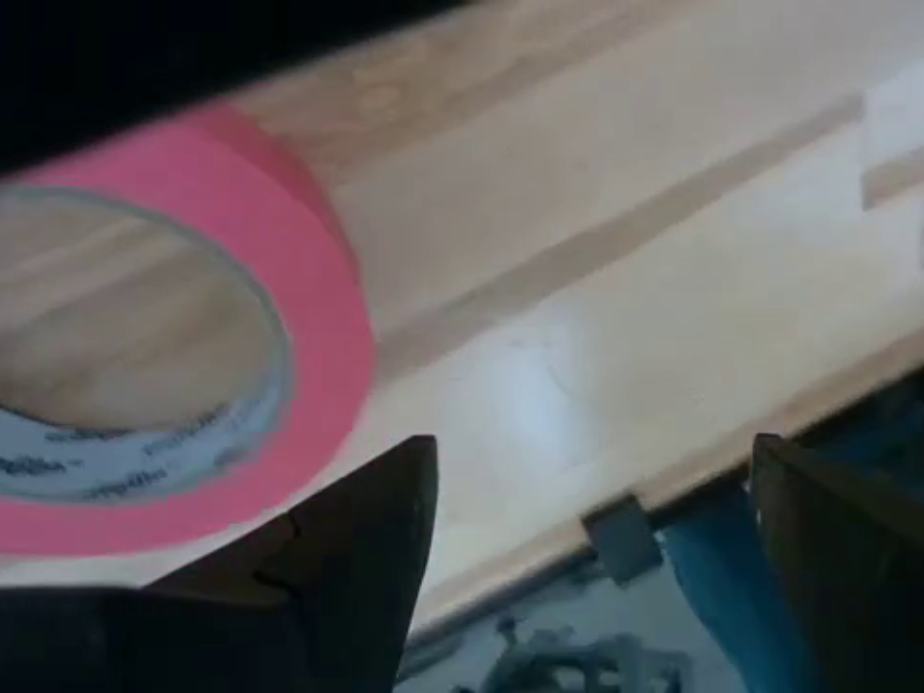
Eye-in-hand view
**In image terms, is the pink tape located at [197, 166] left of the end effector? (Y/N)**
Y

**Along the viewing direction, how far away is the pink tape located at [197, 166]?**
about 11.8cm

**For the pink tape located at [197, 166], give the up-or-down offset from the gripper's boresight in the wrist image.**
up 4.8cm

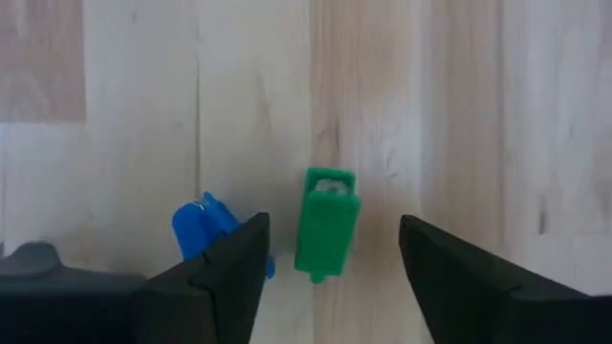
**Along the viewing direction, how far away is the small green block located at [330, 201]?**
about 9.6cm

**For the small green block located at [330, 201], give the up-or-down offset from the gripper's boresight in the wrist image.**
up 1.4cm

